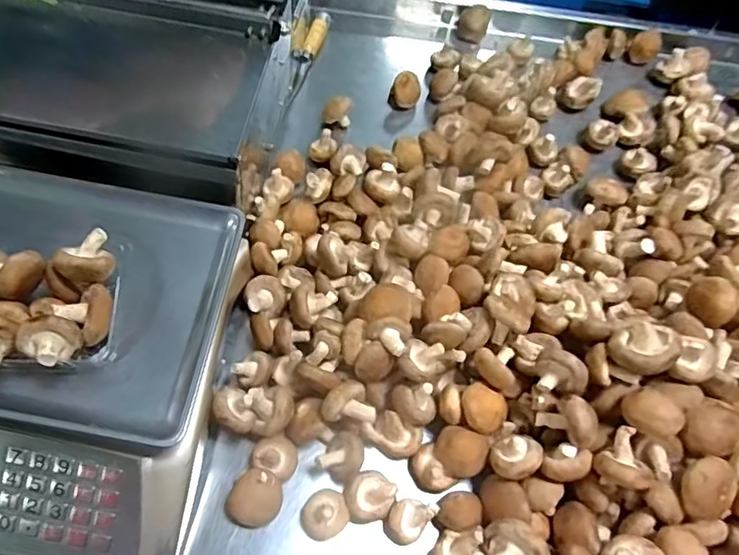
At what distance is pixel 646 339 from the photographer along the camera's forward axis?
514mm

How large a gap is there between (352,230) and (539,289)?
220 millimetres

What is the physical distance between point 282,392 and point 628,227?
0.497 m

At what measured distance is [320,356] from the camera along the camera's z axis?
515 mm

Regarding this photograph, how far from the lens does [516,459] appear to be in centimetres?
49.4

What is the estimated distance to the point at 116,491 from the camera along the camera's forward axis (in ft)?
1.363

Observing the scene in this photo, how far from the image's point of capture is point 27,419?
408 millimetres

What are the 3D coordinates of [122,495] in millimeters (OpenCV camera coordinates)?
(-213, 188, 416)

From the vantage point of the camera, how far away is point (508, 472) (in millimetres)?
492

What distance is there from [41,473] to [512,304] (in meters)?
0.457

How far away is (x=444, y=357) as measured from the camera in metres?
0.547

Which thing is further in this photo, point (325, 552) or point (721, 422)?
point (325, 552)

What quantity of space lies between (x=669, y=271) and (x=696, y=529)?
315 millimetres

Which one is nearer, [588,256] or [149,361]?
[149,361]

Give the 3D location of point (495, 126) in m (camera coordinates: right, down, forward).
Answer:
(0.168, -0.205, 0.803)

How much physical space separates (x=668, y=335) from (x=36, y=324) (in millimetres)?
539

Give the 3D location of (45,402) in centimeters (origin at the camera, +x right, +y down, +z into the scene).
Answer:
(-27.6, 10.6, 41.0)

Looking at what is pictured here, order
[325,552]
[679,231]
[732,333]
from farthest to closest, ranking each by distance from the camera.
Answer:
1. [325,552]
2. [679,231]
3. [732,333]

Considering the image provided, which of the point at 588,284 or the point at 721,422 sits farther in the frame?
the point at 588,284

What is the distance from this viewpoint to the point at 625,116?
2.855ft

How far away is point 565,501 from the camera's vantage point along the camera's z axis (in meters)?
0.510

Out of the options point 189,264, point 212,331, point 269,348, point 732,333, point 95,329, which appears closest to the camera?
point 95,329

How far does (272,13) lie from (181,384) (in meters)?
0.447
